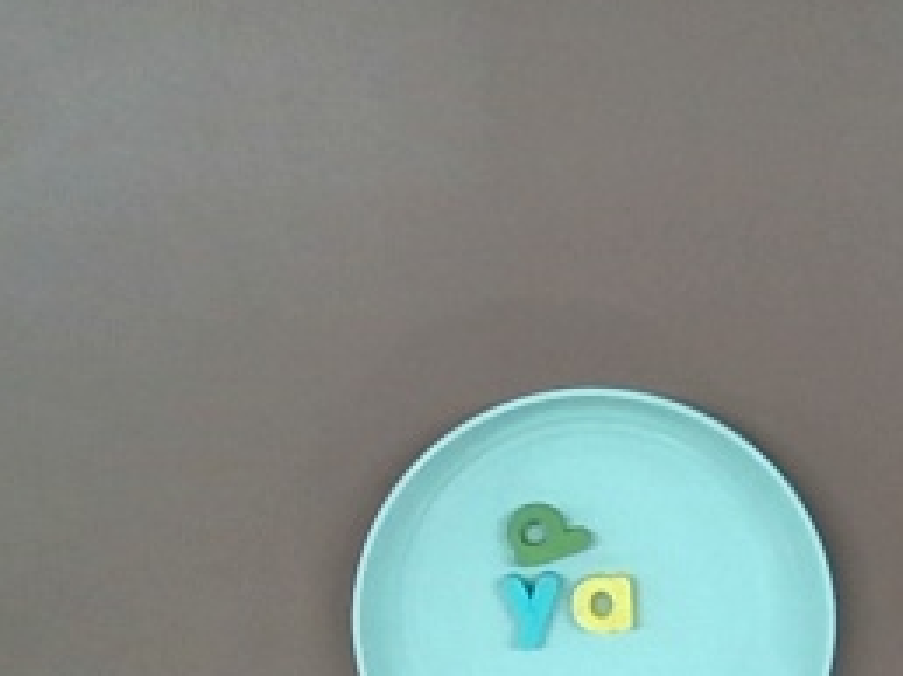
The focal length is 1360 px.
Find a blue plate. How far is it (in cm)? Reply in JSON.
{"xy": [596, 576], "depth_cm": 57.4}
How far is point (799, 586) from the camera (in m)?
0.56
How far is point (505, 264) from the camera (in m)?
0.56
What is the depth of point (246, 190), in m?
0.56
